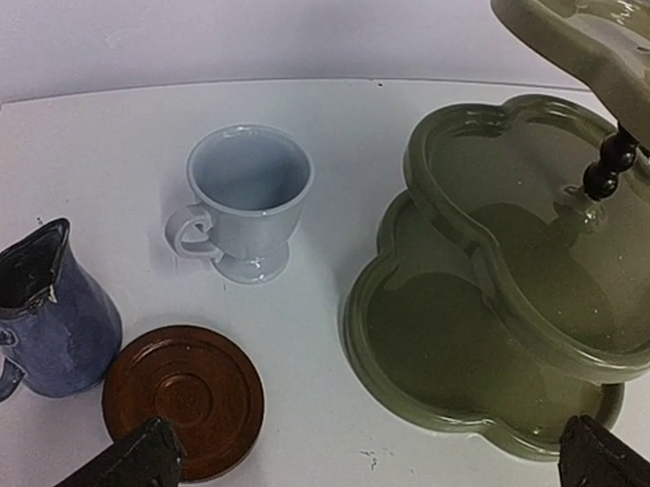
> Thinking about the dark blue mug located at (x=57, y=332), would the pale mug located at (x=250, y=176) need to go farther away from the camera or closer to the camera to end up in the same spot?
closer
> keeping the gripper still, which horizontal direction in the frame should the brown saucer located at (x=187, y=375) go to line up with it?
right
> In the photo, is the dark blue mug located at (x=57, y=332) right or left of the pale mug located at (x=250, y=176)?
left
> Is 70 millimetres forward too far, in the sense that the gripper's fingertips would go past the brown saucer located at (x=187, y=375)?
no
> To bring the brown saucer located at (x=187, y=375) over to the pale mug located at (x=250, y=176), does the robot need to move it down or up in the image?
up
